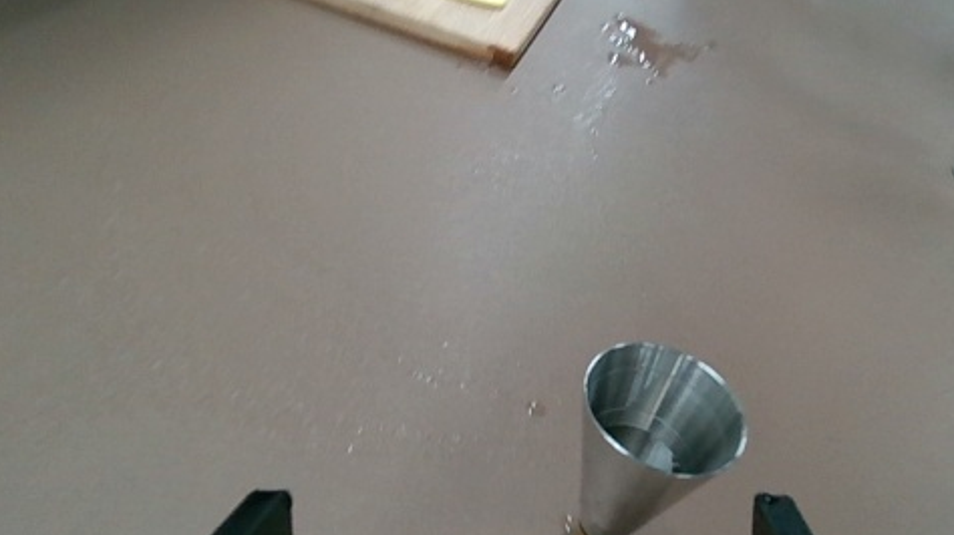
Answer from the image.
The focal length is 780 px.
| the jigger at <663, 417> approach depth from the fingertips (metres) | 0.071 |
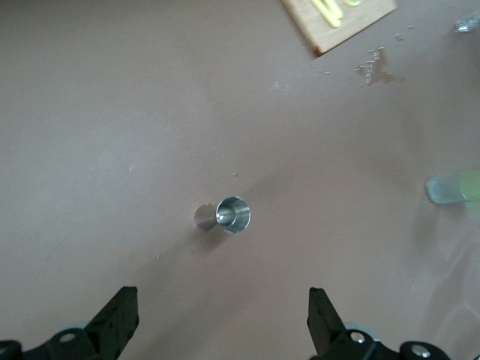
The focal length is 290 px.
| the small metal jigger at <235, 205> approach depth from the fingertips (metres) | 0.226 |
